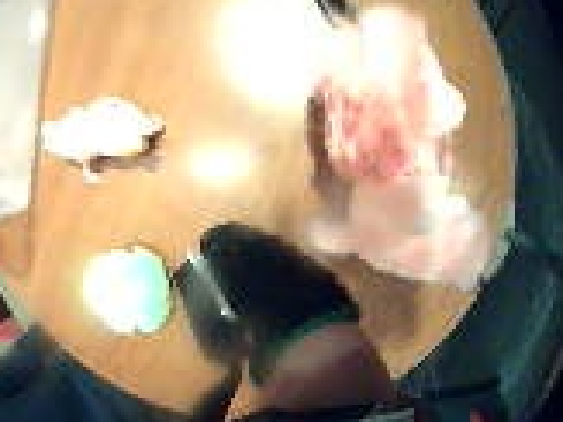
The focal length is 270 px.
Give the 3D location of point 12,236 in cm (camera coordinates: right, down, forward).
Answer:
(-36.7, 4.0, 24.3)

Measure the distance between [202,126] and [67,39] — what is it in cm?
20.1

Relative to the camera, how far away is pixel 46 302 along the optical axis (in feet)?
0.863

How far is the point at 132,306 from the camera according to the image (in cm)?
22.3

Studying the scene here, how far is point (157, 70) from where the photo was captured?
219 millimetres

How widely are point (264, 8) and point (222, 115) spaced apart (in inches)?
4.15

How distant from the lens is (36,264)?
0.826ft

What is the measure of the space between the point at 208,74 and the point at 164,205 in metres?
0.131

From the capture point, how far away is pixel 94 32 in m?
0.207

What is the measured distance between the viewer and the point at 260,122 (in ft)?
0.758

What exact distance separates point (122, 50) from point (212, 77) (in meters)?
0.102

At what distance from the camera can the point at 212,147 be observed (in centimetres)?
23.4

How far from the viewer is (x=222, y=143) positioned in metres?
0.234

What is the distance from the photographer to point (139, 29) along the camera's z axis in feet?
0.691

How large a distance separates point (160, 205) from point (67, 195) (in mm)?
124

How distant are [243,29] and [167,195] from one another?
0.169 m

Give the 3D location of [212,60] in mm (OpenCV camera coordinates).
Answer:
(-49, -134, 220)

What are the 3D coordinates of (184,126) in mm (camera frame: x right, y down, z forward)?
(-82, -79, 230)
